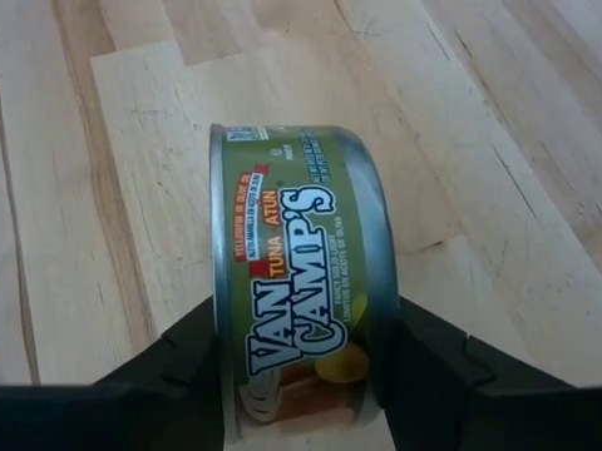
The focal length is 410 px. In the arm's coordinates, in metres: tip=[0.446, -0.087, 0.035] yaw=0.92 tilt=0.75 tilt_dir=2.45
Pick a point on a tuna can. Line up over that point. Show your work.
Tuna can: pixel (304, 271)
Going straight down, the gripper lands at: (304, 300)
Error right in the image ≈ -0.004 m
Error up in the image ≈ -0.002 m
Image right, in the arm's axes = (cos(yaw), sin(yaw)) = (cos(0.92), sin(0.92)) = (0.606, 0.796)
Image up, in the arm's axes = (-sin(yaw), cos(yaw)) = (-0.796, 0.606)
Move = error right * image right + error up * image up = -0.004 * (0.606, 0.796) + (-0.002) * (-0.796, 0.606) = (-0.001, -0.004) m
Target = tip + move = (0.446, -0.087) + (-0.001, -0.004) = (0.445, -0.091) m
Length of the move = sqrt((-0.001)^2 + (-0.004)^2) = 0.004 m
Lined up before the move (within 0.02 m)? 0.004 < 0.02, so yes
